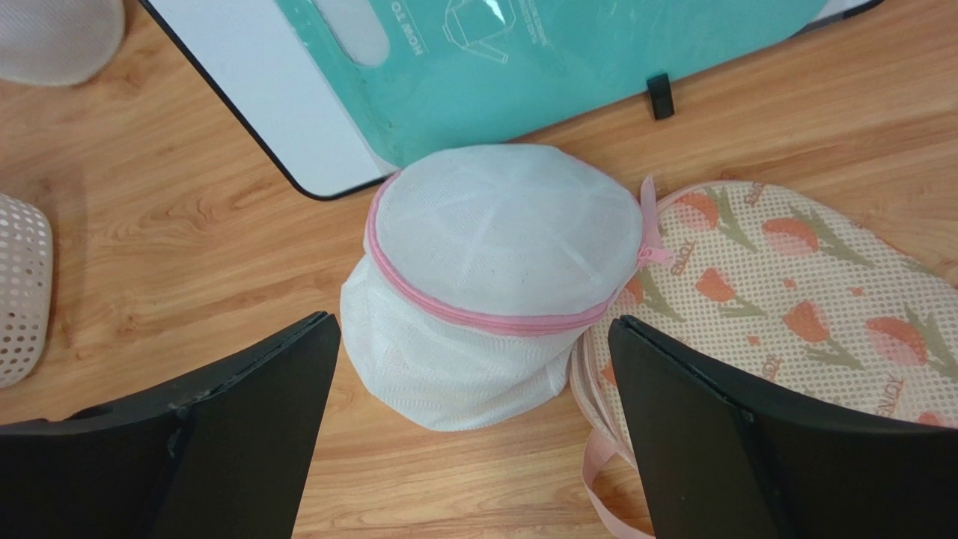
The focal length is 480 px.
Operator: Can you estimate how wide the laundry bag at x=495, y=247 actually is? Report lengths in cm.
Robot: From the image, the width of the laundry bag at x=495, y=247 is estimated at 14.0 centimetres.
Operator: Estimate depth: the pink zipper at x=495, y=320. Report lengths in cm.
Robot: The z-distance from the camera to the pink zipper at x=495, y=320 is 23.1 centimetres.
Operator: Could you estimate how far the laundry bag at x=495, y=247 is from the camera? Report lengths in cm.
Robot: The scene depth at the laundry bag at x=495, y=247 is 24.8 centimetres.
